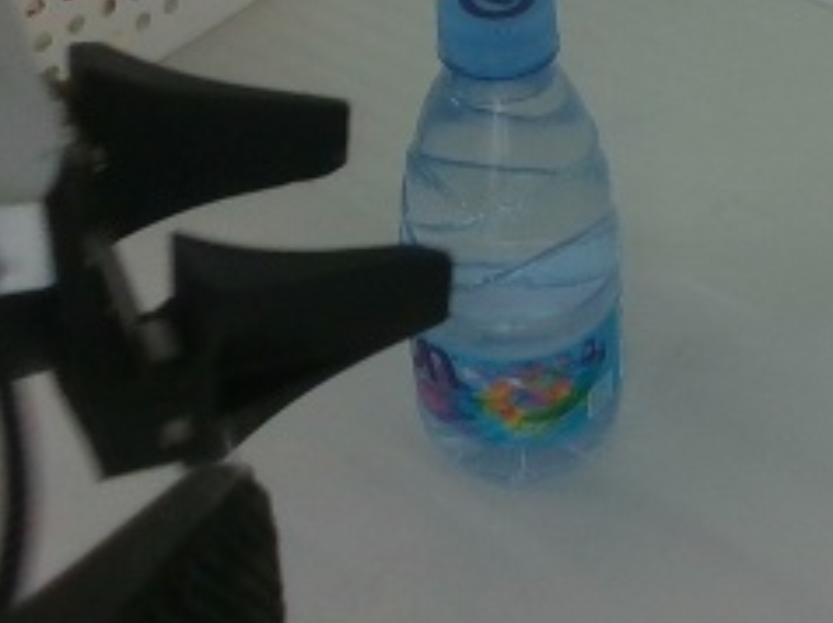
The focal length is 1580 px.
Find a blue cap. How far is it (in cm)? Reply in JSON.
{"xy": [495, 5], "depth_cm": 40.7}
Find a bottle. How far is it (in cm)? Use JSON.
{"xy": [519, 369], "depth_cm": 44.9}
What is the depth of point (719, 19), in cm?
72.3
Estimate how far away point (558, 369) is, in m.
0.454
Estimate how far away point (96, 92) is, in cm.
40.5
